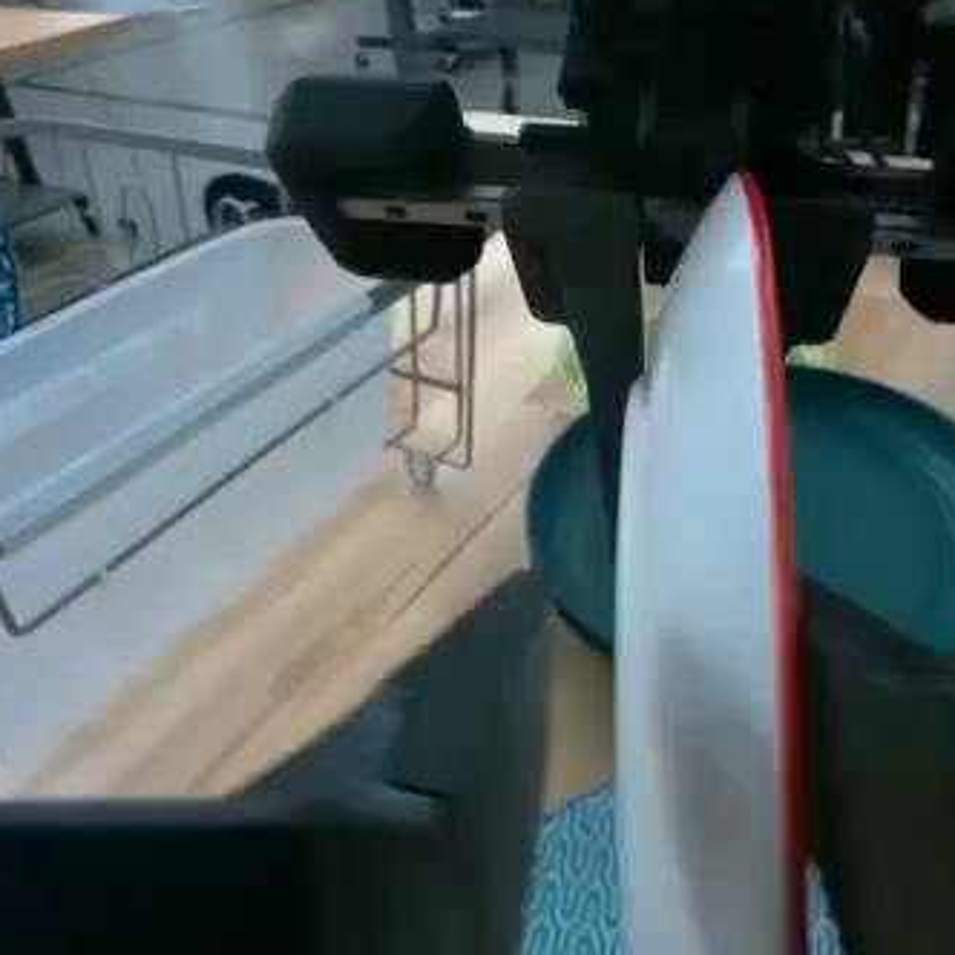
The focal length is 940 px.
Input: If the end effector travels 0.5 m straight along where it's pointed, does it stop short of the blue plate at 907,499? (yes/no)
Output: No.
Input: Would a move to the left bring the gripper in line with the blue plate at 907,499? (yes/no)
Output: No.
